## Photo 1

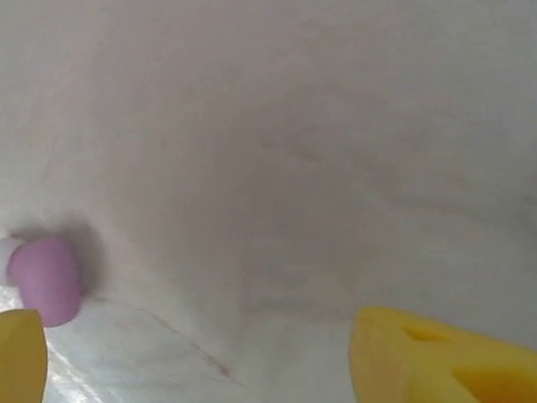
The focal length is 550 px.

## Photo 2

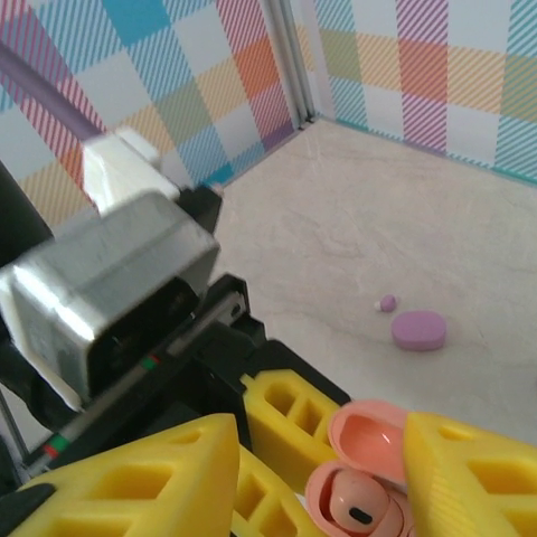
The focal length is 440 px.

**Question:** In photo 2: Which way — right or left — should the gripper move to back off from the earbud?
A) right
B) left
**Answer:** B)

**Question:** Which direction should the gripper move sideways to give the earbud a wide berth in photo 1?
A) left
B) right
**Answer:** B)

